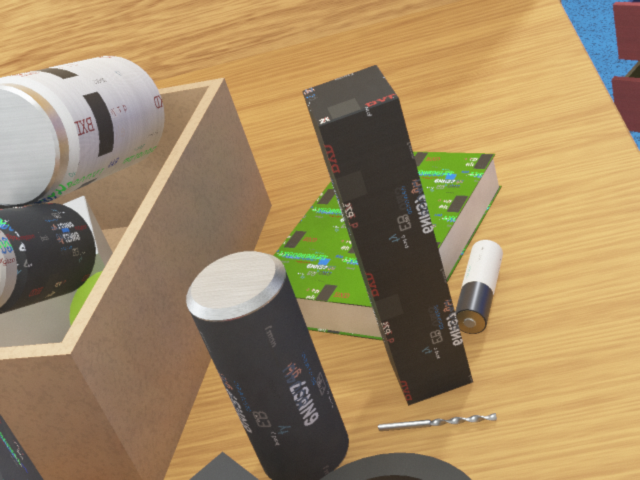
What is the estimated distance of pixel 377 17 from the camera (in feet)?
3.407

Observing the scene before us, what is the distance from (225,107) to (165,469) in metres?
0.280

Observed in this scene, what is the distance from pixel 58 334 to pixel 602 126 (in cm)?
44.6

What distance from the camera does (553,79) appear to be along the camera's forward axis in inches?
32.96

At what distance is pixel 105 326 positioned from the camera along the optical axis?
53.6 centimetres

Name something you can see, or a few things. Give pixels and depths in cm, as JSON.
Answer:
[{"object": "can", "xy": [269, 365], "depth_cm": 49.0}]

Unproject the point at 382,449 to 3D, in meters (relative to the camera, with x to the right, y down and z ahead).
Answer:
(0.036, 0.119, 0.551)

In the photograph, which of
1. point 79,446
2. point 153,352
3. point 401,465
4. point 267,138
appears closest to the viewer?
point 401,465

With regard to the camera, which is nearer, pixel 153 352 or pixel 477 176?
pixel 153 352

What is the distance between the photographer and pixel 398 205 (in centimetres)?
49.7

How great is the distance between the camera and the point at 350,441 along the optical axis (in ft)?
1.846

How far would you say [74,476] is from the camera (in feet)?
1.863

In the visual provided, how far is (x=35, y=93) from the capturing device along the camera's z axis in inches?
23.98

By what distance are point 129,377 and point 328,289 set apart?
0.485 ft

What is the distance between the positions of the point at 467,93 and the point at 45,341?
41.8 centimetres

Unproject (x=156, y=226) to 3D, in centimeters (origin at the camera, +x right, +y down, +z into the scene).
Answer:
(-10.2, -0.8, 60.5)

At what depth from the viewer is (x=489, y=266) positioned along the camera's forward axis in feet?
2.056

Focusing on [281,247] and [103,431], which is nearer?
[103,431]
